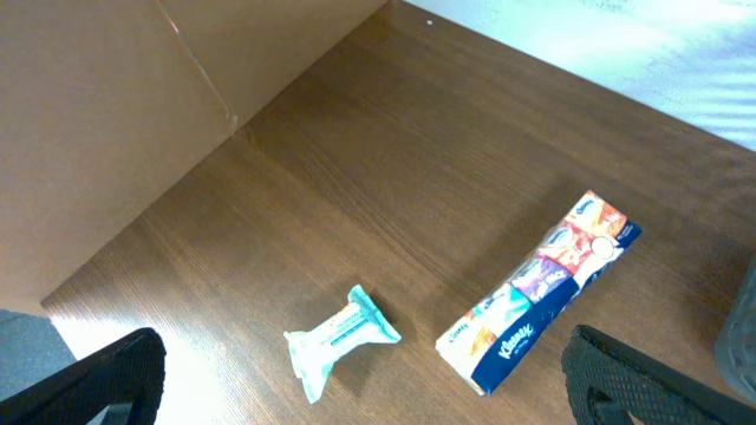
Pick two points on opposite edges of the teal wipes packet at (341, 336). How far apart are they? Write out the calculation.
Actual size ≈ 11.7 cm
Edge pixels: (294, 371), (378, 310)
Size in the image = √((378 - 294)² + (371 - 310)²) = 104 px
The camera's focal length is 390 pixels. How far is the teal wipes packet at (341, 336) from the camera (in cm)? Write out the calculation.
Distance = focal length × actual size / size in the image = 390 × 11.7 / 104 = 43.9 cm
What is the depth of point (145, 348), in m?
0.08
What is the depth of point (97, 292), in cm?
54.9
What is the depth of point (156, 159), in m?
0.57
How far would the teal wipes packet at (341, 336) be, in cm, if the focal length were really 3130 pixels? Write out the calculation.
Distance = focal length × actual size / size in the image = 3130 × 11.7 / 104 = 352.1 cm
